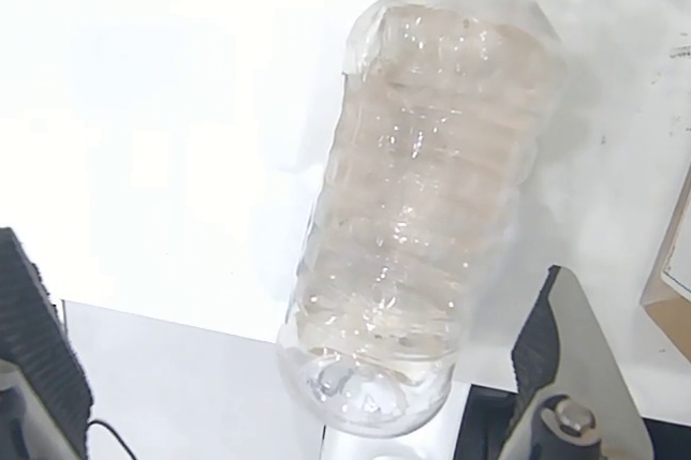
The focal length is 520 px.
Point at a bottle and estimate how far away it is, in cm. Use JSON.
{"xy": [457, 64], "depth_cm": 13.9}
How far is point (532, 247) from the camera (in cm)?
20.7
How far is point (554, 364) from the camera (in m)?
0.100
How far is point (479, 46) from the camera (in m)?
0.136
